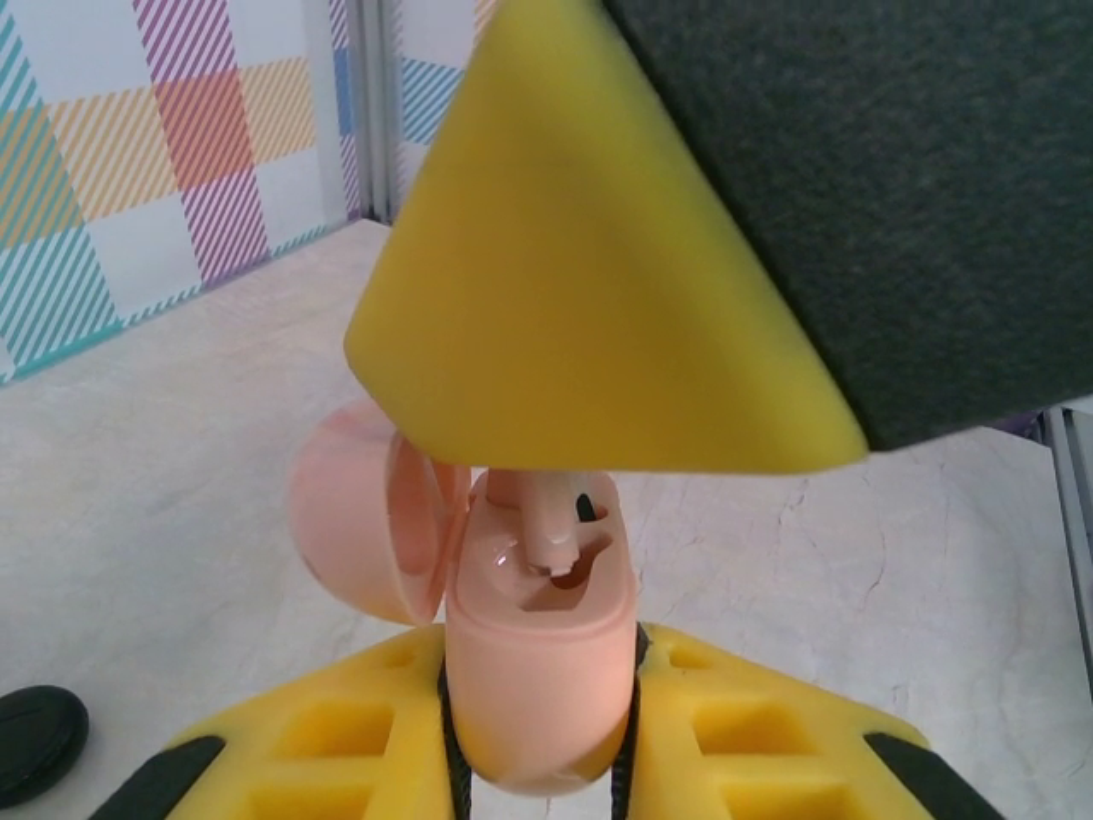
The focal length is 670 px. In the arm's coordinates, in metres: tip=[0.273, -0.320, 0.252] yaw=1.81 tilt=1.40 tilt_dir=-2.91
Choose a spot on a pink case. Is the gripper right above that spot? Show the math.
Pink case: pixel (538, 667)
Spot straight below the gripper: (542, 666)
Offset right in the image ≈ -0.002 m
Offset up in the image ≈ -0.016 m
Image right, in the arm's axes = (cos(yaw), sin(yaw)) = (cos(1.81), sin(1.81)) = (-0.237, 0.972)
Image up, in the arm's axes = (-sin(yaw), cos(yaw)) = (-0.972, -0.237)
Move = offset right × image right + offset up × image up = -0.002 × (-0.237, 0.972) + (-0.016) × (-0.972, -0.237) = (0.016, 0.002) m
Goal = tip + move = (0.273, -0.320) + (0.016, 0.002) = (0.289, -0.318) m
Length of the move = √(0.016² + 0.002²) = 0.016 m
Lined up (within 0.02 m)? 0.016 < 0.02, so yes
